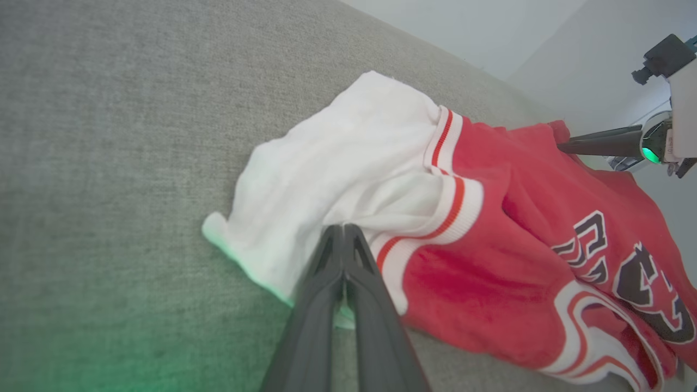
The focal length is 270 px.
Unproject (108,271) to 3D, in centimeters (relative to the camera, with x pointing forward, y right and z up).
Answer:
(6.6, -6.1, -2.3)

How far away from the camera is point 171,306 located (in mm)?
68

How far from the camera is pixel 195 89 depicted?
0.339 feet

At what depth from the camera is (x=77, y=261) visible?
63mm

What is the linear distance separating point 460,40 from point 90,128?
1.971ft

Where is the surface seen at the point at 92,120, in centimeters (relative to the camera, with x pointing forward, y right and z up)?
(8.0, -8.0, 2.0)

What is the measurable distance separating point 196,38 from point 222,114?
4.2cm

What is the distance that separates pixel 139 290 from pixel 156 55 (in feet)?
0.29

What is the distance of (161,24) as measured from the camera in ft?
0.36

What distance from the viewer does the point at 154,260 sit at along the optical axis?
0.235 ft

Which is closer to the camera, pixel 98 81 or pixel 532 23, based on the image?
pixel 98 81

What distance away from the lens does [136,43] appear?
101 mm

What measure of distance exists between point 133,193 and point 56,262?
0.02 m

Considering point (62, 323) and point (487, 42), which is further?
point (487, 42)

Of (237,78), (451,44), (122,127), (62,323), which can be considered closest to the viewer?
(62,323)

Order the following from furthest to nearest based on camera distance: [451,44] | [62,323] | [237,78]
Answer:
1. [451,44]
2. [237,78]
3. [62,323]

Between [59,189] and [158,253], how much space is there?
0.03 meters

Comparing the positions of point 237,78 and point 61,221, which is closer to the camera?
point 61,221

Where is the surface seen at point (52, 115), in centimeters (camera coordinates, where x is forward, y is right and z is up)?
(7.5, -8.8, 2.1)

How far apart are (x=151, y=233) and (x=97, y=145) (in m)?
0.03

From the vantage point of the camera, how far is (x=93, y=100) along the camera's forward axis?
0.08 metres

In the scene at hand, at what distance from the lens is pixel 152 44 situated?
0.338 ft

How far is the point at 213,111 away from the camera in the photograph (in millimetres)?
103
